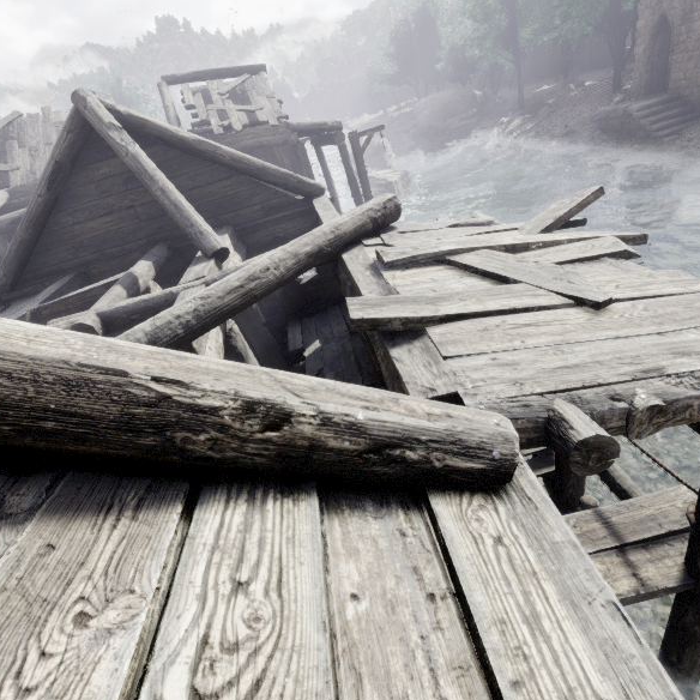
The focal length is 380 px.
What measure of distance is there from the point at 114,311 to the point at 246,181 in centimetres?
500

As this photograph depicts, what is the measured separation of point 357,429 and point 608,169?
1044 inches

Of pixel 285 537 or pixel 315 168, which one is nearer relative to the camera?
pixel 285 537

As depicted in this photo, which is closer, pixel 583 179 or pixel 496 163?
pixel 583 179

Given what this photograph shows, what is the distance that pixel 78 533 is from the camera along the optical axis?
1.17 m

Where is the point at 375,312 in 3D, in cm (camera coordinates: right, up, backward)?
(21, 30, -315)

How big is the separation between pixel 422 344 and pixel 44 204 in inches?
396

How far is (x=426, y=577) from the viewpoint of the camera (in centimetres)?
134

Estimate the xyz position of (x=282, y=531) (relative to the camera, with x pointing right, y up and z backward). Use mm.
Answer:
(-231, -623, -1292)

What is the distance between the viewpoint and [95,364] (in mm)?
1287

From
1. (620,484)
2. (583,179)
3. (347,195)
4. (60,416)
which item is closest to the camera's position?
(60,416)

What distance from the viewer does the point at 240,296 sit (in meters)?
4.46

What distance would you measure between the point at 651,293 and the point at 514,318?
135 centimetres

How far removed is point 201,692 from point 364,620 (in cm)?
50

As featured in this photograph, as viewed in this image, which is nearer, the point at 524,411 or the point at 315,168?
the point at 524,411

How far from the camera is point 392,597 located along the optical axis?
4.08 ft

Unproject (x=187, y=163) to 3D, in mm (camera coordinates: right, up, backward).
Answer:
(-3770, 4312, -9087)

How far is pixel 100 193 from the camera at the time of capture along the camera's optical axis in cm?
913

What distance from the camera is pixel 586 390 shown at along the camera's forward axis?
7.70ft

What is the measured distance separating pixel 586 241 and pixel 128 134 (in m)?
9.38

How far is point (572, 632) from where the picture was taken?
1245 millimetres

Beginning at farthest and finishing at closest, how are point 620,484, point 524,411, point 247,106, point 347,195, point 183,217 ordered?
point 347,195
point 247,106
point 183,217
point 620,484
point 524,411

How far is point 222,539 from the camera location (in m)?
1.22
